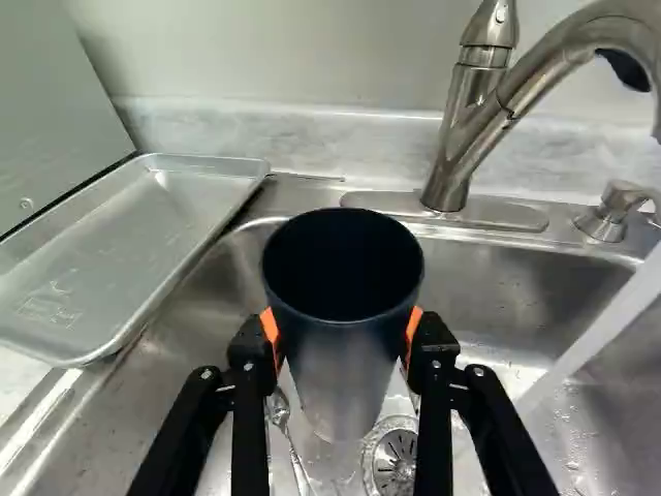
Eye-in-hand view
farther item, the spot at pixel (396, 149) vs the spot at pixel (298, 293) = spot at pixel (396, 149)
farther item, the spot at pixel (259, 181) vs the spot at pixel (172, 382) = spot at pixel (259, 181)
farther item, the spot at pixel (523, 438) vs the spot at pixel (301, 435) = spot at pixel (301, 435)
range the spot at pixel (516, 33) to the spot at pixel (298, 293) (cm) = 26.9
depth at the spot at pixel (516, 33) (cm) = 19.4
